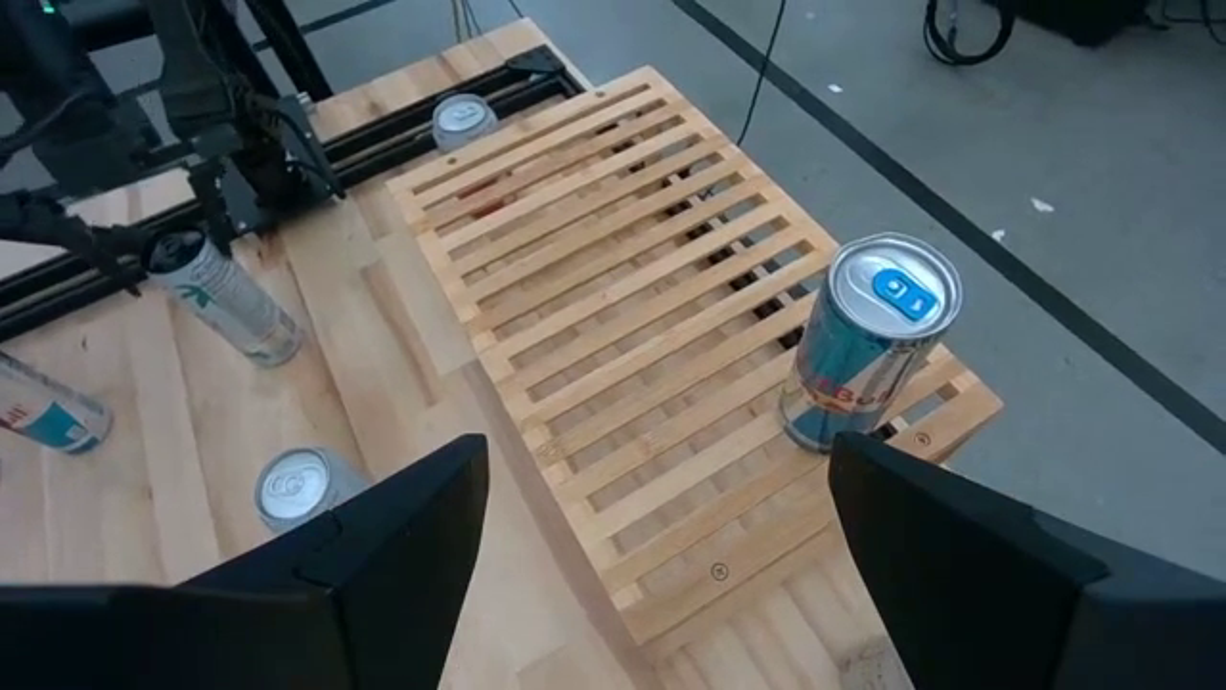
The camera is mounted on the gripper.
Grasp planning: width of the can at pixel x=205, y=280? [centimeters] around 5 centimeters
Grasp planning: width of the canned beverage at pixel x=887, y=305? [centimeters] around 5 centimeters
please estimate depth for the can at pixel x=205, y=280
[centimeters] around 52 centimeters
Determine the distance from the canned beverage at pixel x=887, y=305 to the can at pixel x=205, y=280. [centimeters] around 52 centimeters
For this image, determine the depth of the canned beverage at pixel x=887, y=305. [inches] around 10 inches
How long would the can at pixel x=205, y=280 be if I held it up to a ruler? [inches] around 6 inches
